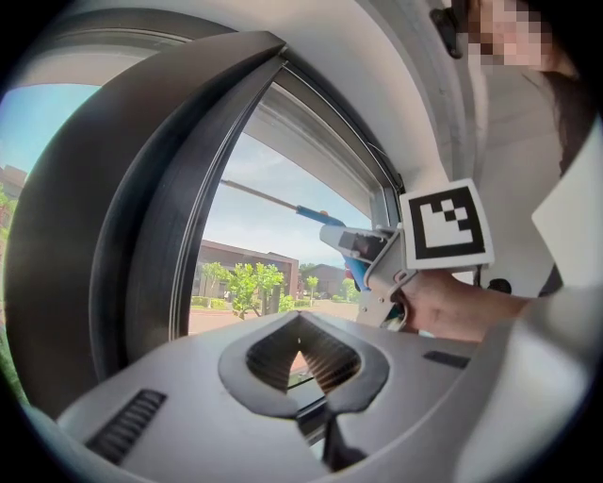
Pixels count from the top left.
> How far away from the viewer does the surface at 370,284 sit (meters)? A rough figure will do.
0.11 m
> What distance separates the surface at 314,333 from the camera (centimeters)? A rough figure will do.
8 cm
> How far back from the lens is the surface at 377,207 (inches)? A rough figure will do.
29 in
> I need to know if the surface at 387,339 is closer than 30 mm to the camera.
no
